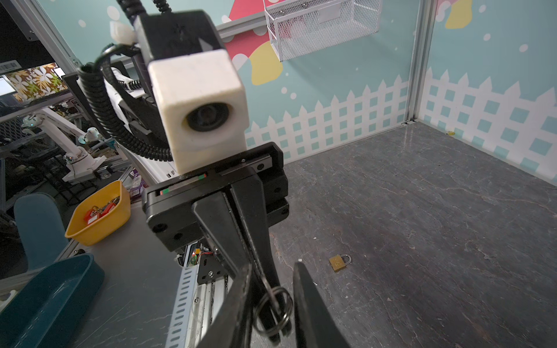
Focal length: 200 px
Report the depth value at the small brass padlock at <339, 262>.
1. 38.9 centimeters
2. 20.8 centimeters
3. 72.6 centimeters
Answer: 1
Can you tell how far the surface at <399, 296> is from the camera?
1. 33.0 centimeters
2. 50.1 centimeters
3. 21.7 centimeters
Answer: 1
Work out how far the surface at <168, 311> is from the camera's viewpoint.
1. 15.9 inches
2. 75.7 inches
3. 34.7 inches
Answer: 1
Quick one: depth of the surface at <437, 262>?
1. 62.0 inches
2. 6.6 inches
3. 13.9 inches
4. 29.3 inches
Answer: 3
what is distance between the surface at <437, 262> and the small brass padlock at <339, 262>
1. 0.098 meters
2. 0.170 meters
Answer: 2
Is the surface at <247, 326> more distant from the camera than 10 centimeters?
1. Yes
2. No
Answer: 2
